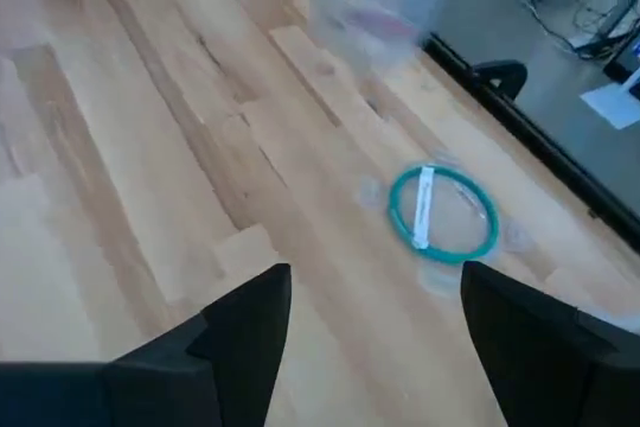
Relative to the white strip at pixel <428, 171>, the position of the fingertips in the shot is lower.
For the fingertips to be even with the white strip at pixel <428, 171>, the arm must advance 27.1 cm.
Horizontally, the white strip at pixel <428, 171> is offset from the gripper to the right.
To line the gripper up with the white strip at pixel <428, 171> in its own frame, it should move 7.2 cm to the right and 3.7 cm down.
